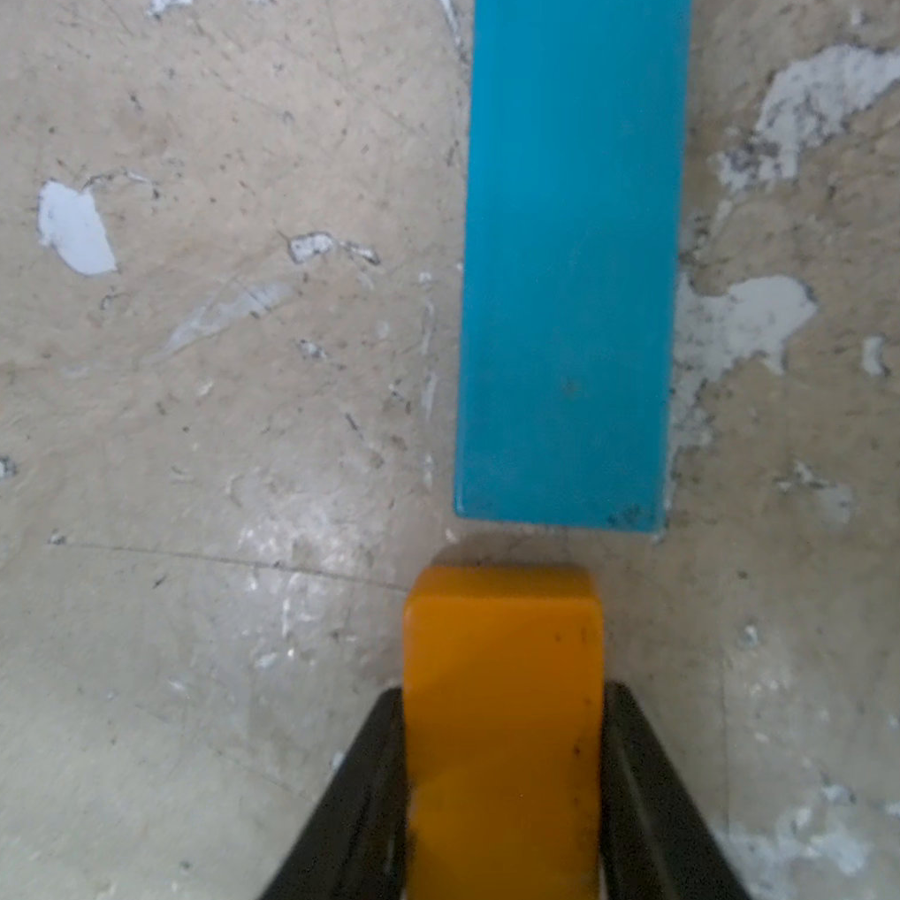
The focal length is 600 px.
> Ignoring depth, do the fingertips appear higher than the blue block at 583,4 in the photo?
no
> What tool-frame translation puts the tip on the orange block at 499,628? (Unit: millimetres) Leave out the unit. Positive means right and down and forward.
[0, -21, -2]
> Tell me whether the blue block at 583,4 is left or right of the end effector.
right
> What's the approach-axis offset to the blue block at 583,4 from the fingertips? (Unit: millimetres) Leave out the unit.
30
